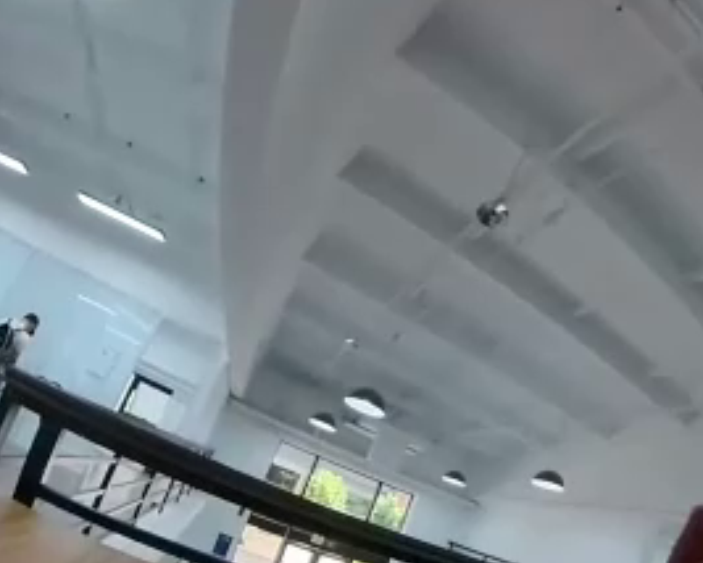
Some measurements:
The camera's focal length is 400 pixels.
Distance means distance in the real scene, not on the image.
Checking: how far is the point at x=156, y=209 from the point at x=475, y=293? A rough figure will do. 445cm
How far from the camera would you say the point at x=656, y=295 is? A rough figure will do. 315cm
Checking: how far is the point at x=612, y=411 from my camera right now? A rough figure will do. 490cm
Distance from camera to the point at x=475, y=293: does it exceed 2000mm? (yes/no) yes
